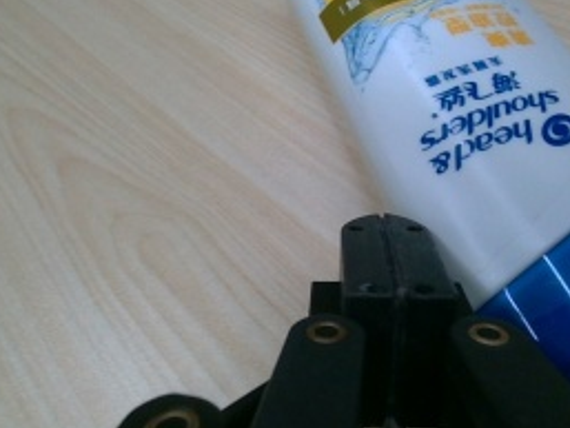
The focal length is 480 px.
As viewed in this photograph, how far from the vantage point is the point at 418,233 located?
0.294 ft

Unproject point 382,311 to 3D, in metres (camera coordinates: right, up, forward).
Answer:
(0.015, -0.015, 0.073)

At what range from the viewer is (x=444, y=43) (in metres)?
0.113

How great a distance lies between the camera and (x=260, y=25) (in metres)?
0.187

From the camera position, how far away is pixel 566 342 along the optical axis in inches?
2.90

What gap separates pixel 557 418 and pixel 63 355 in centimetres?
13.2

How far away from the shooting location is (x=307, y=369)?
6.2 cm

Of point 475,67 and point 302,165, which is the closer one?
point 475,67

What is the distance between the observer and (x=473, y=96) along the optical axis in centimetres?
10.7

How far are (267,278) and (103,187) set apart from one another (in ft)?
0.232

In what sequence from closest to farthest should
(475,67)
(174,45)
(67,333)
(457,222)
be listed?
1. (457,222)
2. (475,67)
3. (67,333)
4. (174,45)

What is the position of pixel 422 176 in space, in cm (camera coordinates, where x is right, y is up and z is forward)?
(2.9, 0.8, 10.1)

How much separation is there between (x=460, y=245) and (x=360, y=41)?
66 mm

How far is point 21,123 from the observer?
198 millimetres

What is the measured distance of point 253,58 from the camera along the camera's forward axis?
0.179 meters

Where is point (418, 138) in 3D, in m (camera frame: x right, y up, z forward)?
(0.032, 0.018, 0.113)

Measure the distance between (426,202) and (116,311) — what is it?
9.8 cm

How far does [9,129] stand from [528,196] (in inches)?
7.46

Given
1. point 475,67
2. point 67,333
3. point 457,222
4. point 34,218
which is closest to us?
point 457,222

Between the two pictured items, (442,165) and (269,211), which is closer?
(442,165)

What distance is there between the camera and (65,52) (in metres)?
0.213

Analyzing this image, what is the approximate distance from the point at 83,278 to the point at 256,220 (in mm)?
56

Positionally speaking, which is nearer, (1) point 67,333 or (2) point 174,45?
(1) point 67,333
